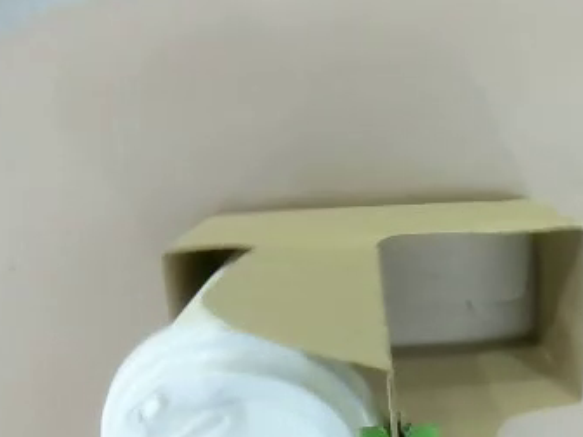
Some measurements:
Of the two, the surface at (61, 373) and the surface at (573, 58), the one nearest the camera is the surface at (573, 58).
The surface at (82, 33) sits 0.350 meters from the camera.
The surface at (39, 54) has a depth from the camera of 0.355 meters.
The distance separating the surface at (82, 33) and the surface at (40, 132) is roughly 0.063 meters.
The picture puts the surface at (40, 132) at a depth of 0.360 meters.
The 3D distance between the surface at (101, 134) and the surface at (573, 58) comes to 0.269 meters.
